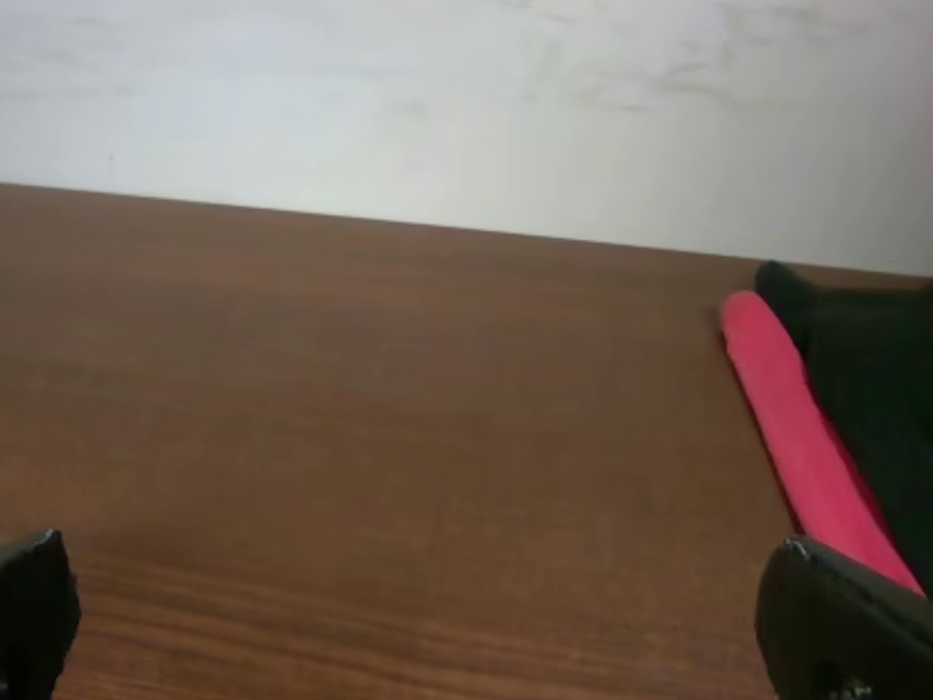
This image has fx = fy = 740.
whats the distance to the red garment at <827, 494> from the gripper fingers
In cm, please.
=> 33.8 centimeters
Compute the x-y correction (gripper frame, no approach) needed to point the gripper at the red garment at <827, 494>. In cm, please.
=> 20.0 centimeters right and 16.4 centimeters down
